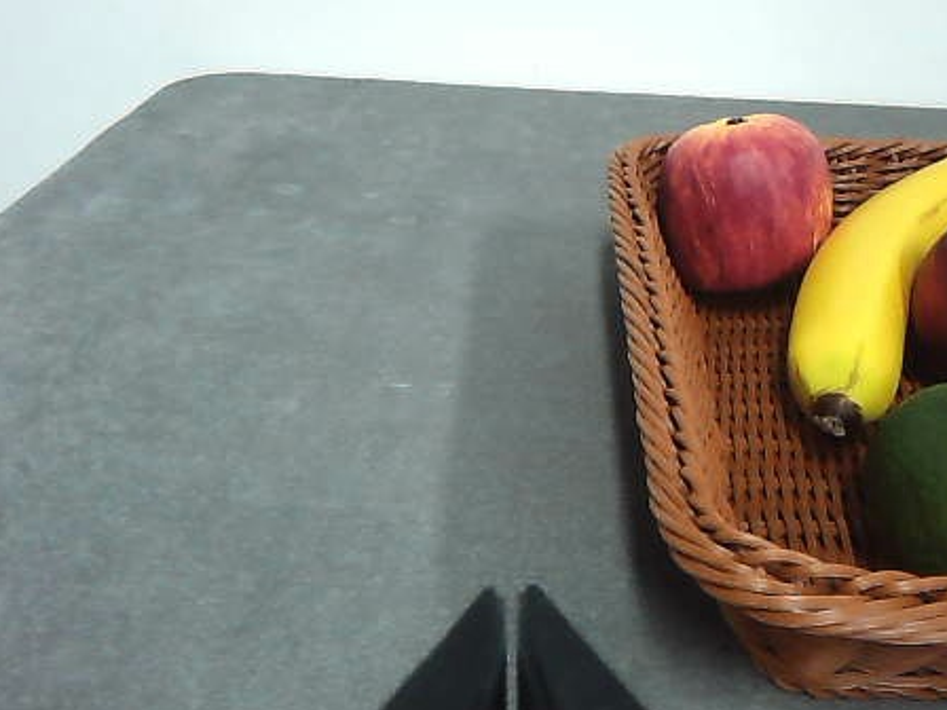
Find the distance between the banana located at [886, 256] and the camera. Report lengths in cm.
36.5 centimetres

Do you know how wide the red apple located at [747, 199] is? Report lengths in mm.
69 millimetres

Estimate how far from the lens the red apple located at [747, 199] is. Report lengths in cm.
37.6 centimetres

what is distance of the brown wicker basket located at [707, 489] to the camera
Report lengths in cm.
23.3 centimetres

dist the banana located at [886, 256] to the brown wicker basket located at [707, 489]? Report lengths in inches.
7.0 inches

